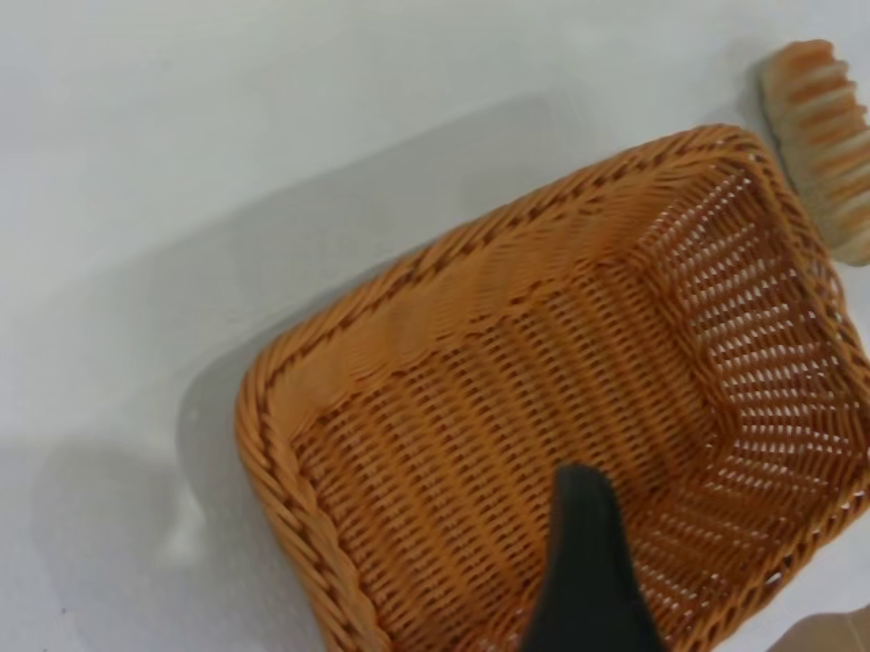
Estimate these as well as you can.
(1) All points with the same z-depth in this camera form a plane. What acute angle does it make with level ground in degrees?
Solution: 26 deg
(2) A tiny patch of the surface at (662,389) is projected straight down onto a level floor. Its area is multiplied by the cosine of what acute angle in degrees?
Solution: 3 deg
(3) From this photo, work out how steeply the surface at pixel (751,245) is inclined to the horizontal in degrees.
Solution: 84 deg
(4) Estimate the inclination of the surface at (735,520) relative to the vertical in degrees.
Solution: 18 deg
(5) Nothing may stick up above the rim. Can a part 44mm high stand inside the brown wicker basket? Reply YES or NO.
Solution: YES
